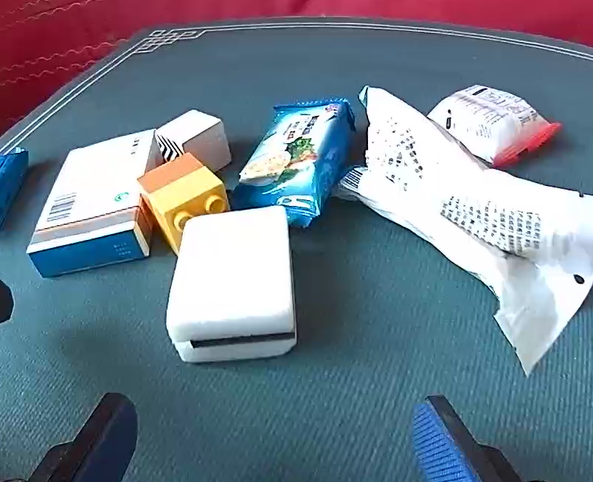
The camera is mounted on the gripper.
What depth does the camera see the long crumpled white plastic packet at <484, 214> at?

0.158 m.

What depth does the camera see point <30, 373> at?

0.177 m.

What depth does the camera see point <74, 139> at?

0.342 m.

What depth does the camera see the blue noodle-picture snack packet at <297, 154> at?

0.224 m.

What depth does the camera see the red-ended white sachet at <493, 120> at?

0.237 m.

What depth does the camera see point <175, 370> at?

0.173 m.

